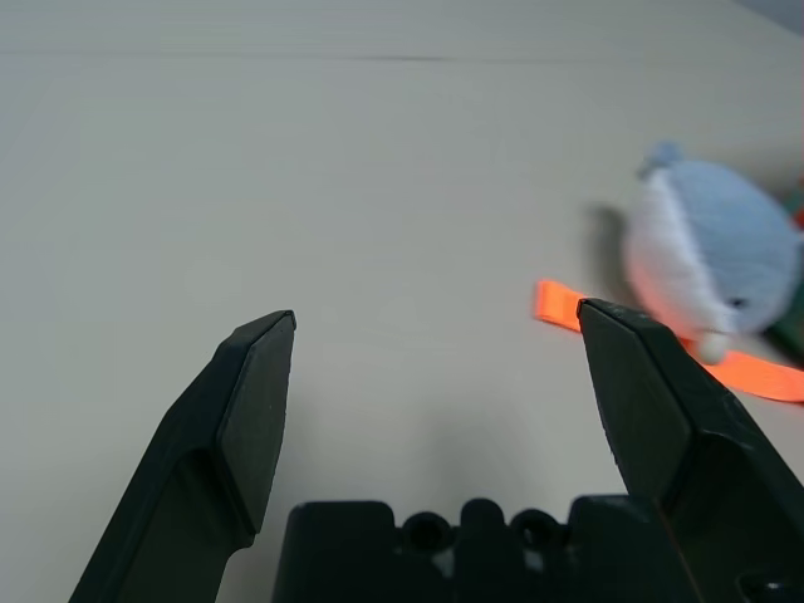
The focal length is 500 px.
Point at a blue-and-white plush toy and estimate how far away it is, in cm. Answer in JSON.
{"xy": [712, 260], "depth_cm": 21.6}
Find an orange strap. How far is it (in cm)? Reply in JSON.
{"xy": [760, 377], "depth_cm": 24.0}
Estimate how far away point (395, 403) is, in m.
0.20
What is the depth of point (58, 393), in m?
0.17
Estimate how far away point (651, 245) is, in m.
0.23
